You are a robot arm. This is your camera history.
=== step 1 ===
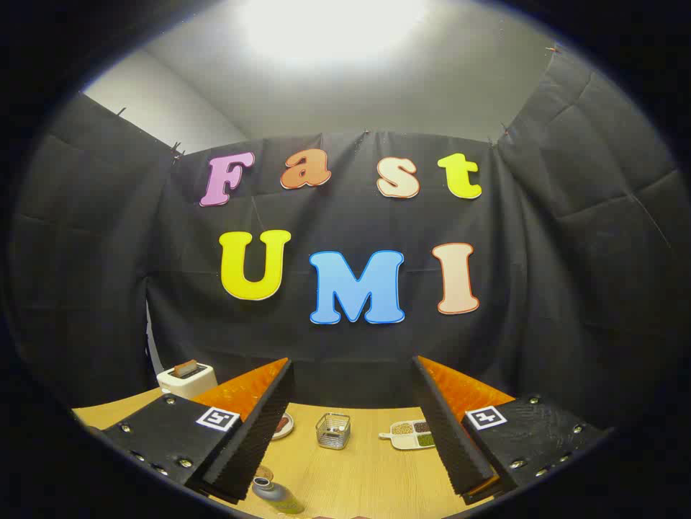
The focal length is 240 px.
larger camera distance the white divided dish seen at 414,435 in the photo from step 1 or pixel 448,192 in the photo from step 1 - Pixel 448,192 in the photo from step 1.
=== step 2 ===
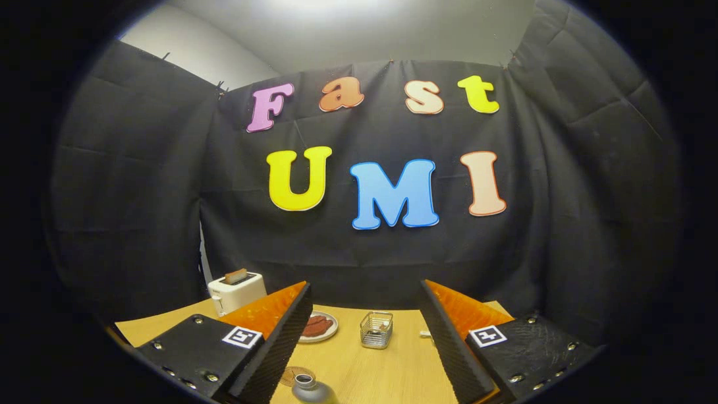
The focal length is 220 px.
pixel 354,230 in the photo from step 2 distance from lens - 0.801 m.
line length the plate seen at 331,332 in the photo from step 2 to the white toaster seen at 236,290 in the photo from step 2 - 0.316 m.
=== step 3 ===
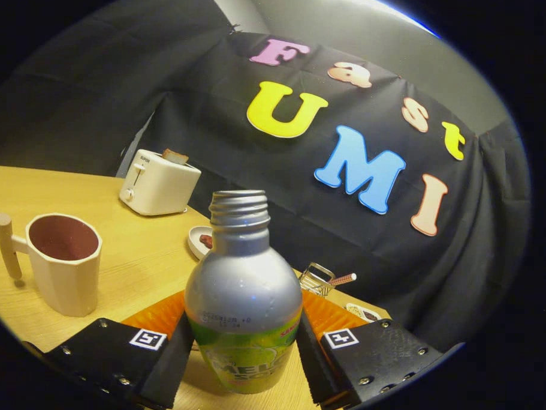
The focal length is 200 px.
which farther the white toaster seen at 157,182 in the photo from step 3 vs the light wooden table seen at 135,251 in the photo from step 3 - The white toaster.
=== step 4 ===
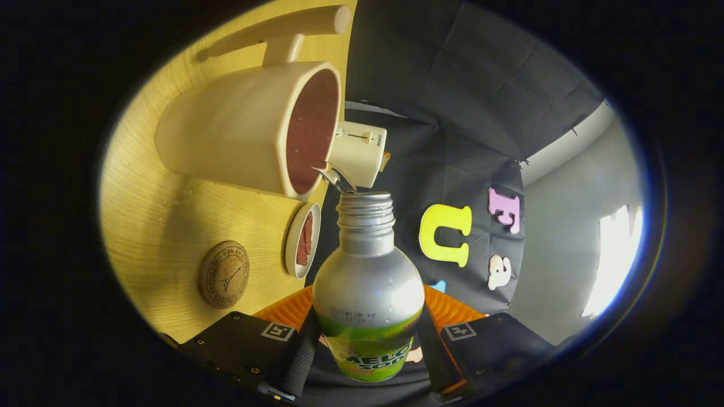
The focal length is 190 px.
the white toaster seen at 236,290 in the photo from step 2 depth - 0.529 m.
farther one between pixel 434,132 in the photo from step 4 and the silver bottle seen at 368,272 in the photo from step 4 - Pixel 434,132 in the photo from step 4.
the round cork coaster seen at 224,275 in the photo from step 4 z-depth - 0.138 m.
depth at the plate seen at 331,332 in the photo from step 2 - 0.495 m.
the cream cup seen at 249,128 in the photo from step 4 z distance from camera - 0.045 m.
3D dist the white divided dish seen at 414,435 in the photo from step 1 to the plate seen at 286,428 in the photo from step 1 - 0.355 m.
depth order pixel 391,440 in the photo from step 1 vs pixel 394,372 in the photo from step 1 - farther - Pixel 394,372 in the photo from step 1.
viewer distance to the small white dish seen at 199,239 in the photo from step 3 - 0.379 m.
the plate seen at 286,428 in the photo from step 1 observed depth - 0.477 m.
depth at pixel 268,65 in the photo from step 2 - 2.130 m.
